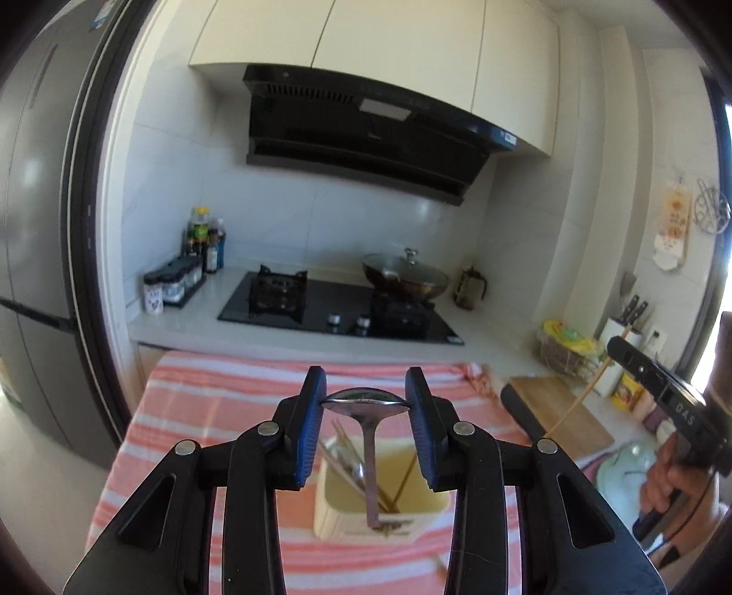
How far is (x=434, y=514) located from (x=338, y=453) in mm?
152

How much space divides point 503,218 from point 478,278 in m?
0.293

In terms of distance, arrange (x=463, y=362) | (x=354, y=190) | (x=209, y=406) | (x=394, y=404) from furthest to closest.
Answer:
(x=354, y=190) → (x=463, y=362) → (x=209, y=406) → (x=394, y=404)

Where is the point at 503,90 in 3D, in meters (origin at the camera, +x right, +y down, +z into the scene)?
(0.469, -0.708, 0.655)

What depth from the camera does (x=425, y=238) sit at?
3.976 ft

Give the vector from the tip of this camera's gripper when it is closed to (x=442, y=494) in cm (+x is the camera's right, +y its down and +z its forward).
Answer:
(10.3, 21.2, 16.4)

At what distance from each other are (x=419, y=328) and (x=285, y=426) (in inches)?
33.73

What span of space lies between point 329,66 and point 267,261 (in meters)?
0.798

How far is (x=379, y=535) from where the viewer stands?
0.275 metres

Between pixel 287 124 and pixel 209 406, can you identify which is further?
pixel 287 124

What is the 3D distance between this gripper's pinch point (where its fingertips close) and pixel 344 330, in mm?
662

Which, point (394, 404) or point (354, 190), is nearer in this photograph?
point (394, 404)

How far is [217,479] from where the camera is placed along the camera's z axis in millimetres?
60

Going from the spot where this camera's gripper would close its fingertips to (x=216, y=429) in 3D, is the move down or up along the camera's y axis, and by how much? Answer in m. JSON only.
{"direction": "down", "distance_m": 0.197}

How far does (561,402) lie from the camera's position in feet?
1.939

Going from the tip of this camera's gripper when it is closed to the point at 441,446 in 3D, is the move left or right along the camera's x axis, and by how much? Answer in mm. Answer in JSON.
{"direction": "right", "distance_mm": 22}

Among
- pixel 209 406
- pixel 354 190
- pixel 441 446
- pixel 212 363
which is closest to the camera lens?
pixel 441 446

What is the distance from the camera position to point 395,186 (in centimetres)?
102.5

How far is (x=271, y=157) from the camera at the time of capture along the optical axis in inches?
35.11

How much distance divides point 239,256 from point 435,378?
900 millimetres

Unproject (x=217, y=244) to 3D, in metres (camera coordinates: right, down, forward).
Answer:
(-0.559, -0.223, 0.965)

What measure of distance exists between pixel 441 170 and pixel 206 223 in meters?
0.919

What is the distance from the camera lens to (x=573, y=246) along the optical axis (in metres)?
0.796

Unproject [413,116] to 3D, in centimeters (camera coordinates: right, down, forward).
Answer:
(16.0, -59.2, 74.5)

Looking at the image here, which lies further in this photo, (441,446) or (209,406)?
(209,406)

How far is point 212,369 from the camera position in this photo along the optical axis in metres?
0.569

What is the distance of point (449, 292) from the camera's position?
1324 mm
